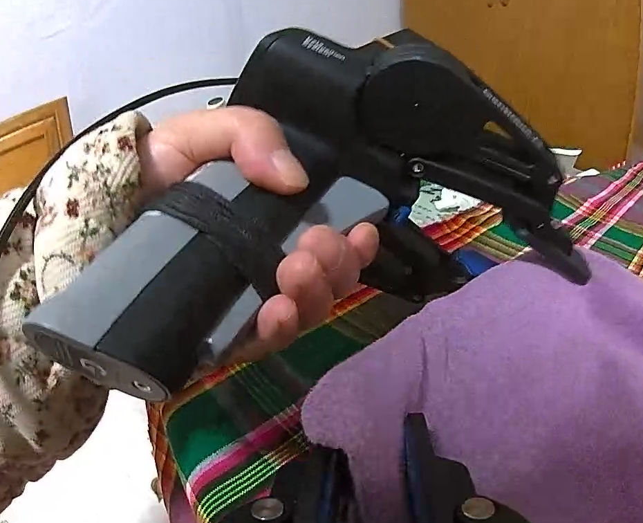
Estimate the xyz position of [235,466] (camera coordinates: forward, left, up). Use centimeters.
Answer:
(15.6, 3.7, -8.2)

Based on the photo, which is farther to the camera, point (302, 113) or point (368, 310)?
point (368, 310)

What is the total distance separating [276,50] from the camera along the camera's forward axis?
0.131 m

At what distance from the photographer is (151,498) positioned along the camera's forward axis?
17.67 inches

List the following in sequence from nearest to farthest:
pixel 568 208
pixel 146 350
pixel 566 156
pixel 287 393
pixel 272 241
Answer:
pixel 146 350
pixel 272 241
pixel 287 393
pixel 568 208
pixel 566 156

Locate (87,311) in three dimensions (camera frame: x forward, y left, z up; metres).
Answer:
(0.093, 0.059, -0.011)

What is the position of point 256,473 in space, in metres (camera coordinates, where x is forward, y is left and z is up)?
(0.153, 0.028, -0.083)

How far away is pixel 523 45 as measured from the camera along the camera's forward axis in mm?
915

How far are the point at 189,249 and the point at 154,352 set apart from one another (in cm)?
2.8

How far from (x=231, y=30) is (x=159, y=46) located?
20.6 centimetres

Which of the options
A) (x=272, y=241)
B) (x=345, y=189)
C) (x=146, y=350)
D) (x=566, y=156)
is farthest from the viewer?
(x=566, y=156)

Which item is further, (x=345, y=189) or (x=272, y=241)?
(x=345, y=189)

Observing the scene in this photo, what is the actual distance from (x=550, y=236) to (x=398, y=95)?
98 mm

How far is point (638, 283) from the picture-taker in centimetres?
16.5

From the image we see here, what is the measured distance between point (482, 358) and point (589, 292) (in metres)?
0.073

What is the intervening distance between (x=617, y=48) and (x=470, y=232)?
2.689 feet

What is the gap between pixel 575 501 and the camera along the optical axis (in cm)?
9.9

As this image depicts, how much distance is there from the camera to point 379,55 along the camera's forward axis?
141 millimetres

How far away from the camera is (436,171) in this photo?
0.526 feet

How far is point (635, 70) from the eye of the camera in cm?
68.8

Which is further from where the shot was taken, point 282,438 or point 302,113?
point 282,438

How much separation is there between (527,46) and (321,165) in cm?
106.8

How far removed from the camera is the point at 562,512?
0.097 meters
